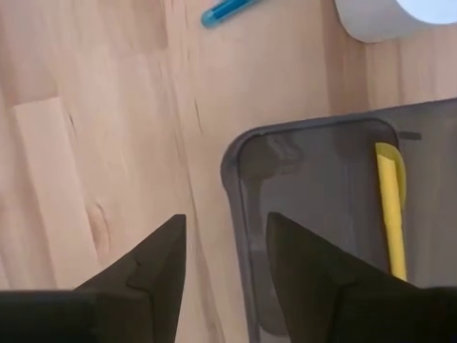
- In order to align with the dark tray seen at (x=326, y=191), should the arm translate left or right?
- Going by the photo, right.
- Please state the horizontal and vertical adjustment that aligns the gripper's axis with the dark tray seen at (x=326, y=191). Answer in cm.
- To center the dark tray seen at (x=326, y=191) on the tool axis, the gripper moves 8.8 centimetres to the right and 4.1 centimetres down.
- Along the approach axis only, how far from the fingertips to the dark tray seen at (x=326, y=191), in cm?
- Something like 12.2 centimetres.
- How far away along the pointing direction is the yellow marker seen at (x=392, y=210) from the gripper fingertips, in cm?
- Estimated 10.5 centimetres.
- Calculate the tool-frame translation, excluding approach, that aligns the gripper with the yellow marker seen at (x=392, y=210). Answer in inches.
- It's 5.2 inches to the right and 1.9 inches down in the gripper's frame.
